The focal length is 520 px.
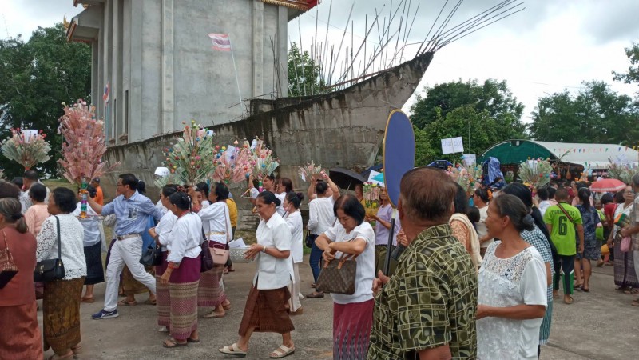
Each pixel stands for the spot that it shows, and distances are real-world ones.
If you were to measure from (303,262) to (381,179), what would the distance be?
182 inches

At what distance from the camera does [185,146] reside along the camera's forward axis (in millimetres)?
7375

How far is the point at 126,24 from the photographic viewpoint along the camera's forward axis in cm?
2278

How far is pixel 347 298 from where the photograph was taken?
4223 millimetres

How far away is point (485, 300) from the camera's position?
3023mm

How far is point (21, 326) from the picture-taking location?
4.51 meters

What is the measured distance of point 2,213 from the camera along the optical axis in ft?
14.3

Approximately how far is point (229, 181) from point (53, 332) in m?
3.67

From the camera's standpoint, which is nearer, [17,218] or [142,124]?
[17,218]

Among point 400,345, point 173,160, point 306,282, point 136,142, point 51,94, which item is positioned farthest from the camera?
point 51,94

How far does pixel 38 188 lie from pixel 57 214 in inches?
38.5

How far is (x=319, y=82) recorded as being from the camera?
16141 mm

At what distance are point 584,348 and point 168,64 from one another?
748 inches

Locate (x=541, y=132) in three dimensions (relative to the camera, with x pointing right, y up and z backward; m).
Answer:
(19.37, 4.14, -45.09)

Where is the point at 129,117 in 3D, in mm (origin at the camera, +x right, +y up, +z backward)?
(-7785, 2573, -21250)

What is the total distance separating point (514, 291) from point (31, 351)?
13.5 ft

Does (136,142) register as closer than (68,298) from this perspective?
No

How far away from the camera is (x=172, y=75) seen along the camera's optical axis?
21234 mm

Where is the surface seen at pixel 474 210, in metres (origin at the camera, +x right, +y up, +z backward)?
(1.62, -0.32, -5.42)

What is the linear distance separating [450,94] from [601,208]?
81.0ft

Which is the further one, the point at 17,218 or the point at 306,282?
the point at 306,282

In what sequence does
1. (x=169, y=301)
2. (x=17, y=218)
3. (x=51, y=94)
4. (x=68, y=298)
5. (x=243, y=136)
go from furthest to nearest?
(x=51, y=94), (x=243, y=136), (x=169, y=301), (x=68, y=298), (x=17, y=218)

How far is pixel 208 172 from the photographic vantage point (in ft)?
25.0
